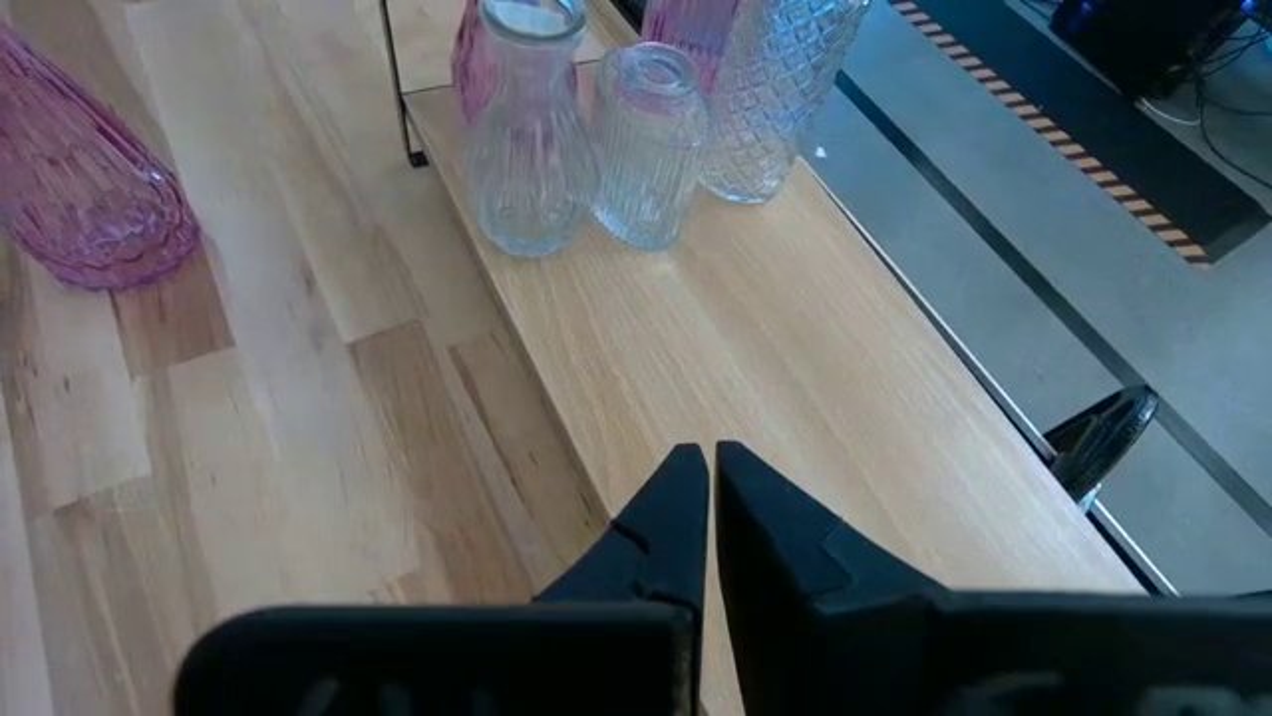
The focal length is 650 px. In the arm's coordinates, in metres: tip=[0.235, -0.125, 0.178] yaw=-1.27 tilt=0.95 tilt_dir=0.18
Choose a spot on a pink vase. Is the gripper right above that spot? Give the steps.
Pink vase: pixel (94, 209)
Going straight down, the gripper lands at: (597, 652)
Offset right in the image ≈ -0.236 m
Offset up in the image ≈ 0.166 m
Image right, in the arm's axes = (cos(yaw), sin(yaw)) = (cos(-1.27), sin(-1.27)) = (0.296, -0.955)
Image up, in the arm's axes = (-sin(yaw), cos(yaw)) = (0.955, 0.296)
Move = offset right × image right + offset up × image up = -0.236 × (0.296, -0.955) + 0.166 × (0.955, 0.296) = (0.089, 0.275) m
New position = tip + move = (0.235, -0.125) + (0.089, 0.275) = (0.324, 0.150) m
Distance to move = √(0.089² + 0.275²) = 0.289 m
Lined up (within 0.02 m)? 0.289 ≥ 0.02, so no
